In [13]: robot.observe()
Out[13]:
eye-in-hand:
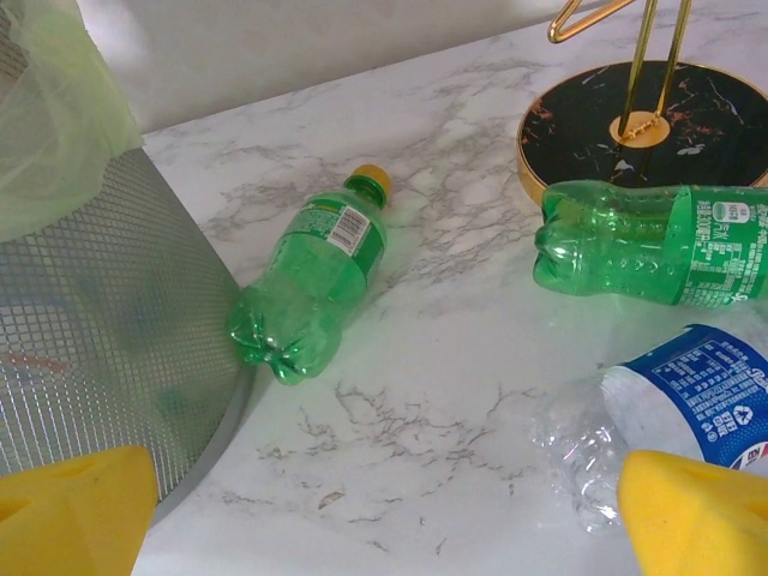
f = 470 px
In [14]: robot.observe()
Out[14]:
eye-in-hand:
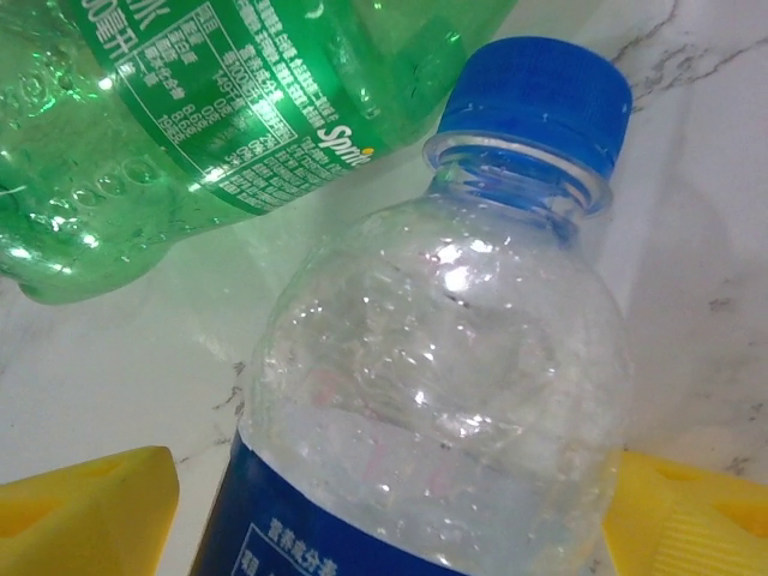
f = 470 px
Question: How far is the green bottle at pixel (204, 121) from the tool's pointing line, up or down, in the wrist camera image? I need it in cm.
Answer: up by 6.5

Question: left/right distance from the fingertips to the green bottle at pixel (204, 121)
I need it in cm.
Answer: left by 2.8

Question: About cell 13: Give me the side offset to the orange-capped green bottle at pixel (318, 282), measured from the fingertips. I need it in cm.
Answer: left by 3.8

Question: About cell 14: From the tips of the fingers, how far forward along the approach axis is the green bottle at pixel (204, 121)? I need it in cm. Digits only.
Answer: 0.6

